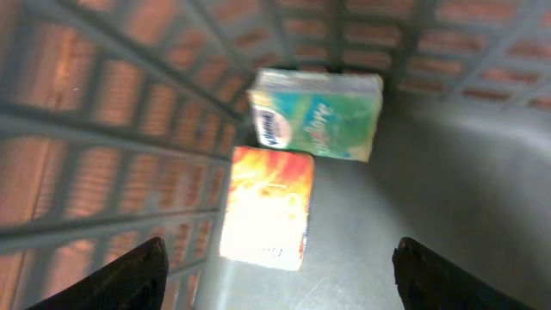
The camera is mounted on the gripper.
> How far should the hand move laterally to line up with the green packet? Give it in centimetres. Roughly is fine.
right by 2
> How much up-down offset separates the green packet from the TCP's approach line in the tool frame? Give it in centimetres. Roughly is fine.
up by 3
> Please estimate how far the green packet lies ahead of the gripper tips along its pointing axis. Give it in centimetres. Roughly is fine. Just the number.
8
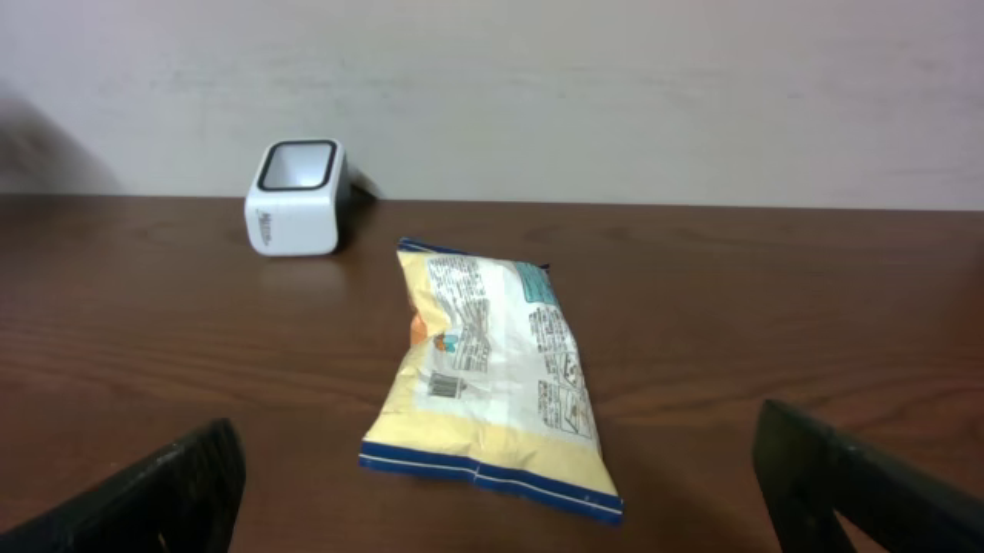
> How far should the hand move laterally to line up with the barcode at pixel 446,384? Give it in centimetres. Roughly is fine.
left by 2
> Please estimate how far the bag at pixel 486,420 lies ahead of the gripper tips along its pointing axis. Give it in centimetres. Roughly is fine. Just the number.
12
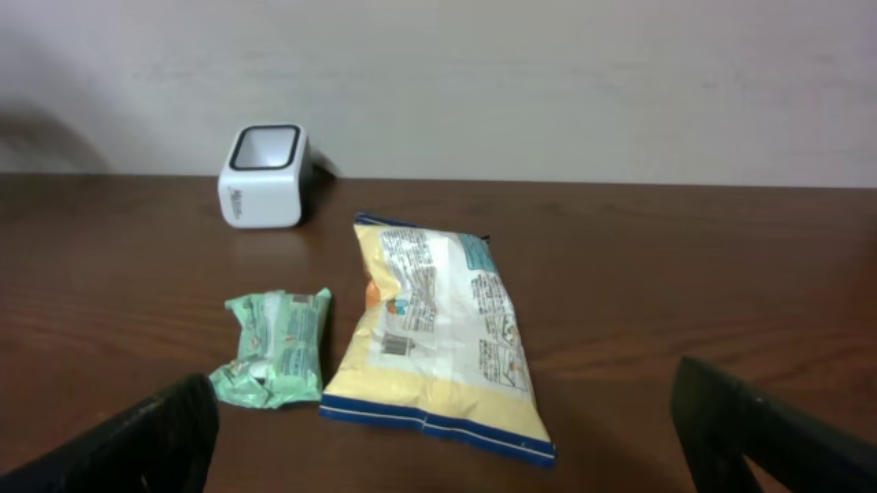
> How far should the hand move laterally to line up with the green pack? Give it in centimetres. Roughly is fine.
left by 10
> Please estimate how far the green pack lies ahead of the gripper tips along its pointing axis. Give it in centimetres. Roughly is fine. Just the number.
14
